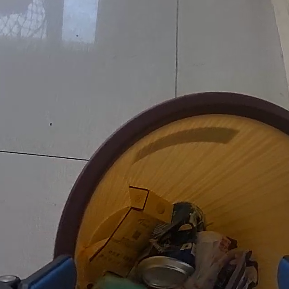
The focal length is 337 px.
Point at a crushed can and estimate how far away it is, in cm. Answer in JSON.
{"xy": [166, 269], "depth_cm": 33.7}
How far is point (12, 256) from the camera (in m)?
0.388
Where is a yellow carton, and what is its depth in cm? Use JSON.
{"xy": [123, 236], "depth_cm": 33.8}
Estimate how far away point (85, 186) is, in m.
0.187
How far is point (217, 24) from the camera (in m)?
0.595
